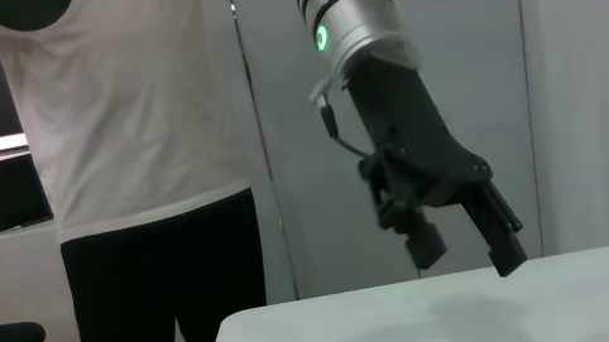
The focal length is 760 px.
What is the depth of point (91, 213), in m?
1.122
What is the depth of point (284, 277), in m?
2.258
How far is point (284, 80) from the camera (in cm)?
208.1
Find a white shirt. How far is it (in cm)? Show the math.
Location: (121, 102)
Opposite edges: (24, 129), (216, 60)
Size in pixels = √((216 − 24)² + (129 − 60)²) = 204 px
Actual size ≈ 29.8 cm
Distance from the camera = focal length × actual size ÷ size in pixels = 760 × 29.8 ÷ 204 = 111.0 cm
